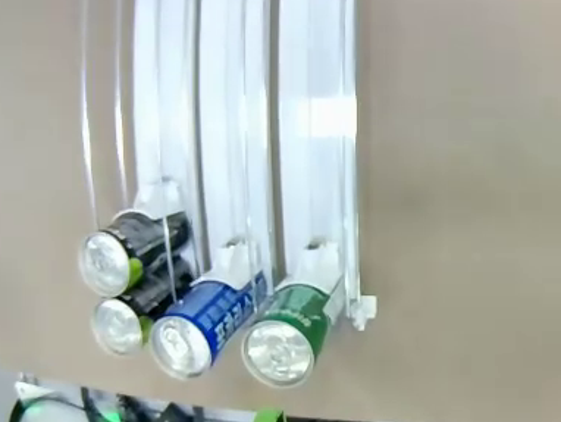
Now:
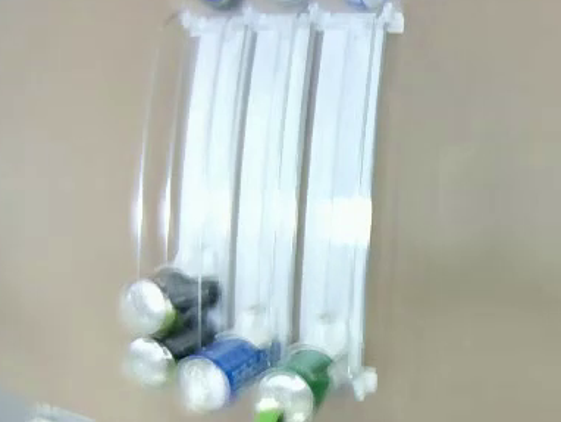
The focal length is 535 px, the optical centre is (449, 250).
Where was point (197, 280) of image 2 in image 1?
[162, 221]
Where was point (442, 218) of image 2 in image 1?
[439, 119]
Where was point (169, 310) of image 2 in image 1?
[133, 265]
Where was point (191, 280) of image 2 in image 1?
[155, 222]
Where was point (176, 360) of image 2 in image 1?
[150, 321]
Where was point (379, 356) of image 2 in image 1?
[378, 280]
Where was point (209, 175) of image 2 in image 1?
[163, 97]
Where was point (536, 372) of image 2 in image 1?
[553, 286]
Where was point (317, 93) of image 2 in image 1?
out of view
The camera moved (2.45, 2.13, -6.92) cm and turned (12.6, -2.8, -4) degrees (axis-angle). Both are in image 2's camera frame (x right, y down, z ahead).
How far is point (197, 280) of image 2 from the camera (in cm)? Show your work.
In image 1: (162, 221)
Lens distortion: too large to triangulate
Depth ≈ 48.7 cm
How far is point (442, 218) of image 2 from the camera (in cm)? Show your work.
In image 1: (439, 119)
Lens distortion: small
Without the rotation = (439, 119) rotated by (-12.6, 2.8, 4) degrees = (470, 240)
Shift in x = 470 − 442 = 28 px
Pixels from centre = 470 − 449 = 21 px
Depth = (focal length × move right − pixels from centre × move ahead) ÷ shift = (535 × 2.45 − 21 × (-6.92)) ÷ 28 = (1310.75 − (-145.32)) ÷ 28 = 1456.07 ÷ 28 = 52.0 cm
